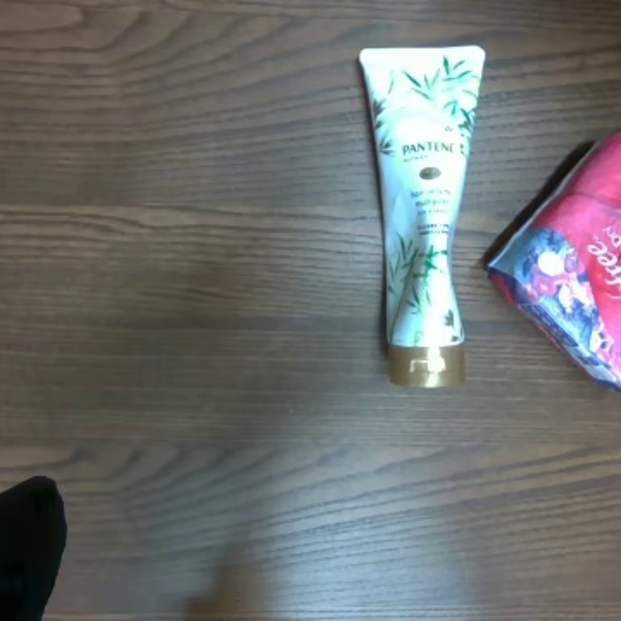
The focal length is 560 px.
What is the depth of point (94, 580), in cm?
39.0
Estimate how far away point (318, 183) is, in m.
0.369
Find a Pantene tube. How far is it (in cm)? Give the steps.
Pixel: (423, 80)
Edge pixels: (421, 49), (421, 385)
Span in pixels = 385 - 49 = 336 px
True span ≈ 20.9 cm
Distance = focal length · true span / span in pixels = 560 · 20.9 / 336 = 34.8 cm
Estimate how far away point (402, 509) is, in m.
0.399
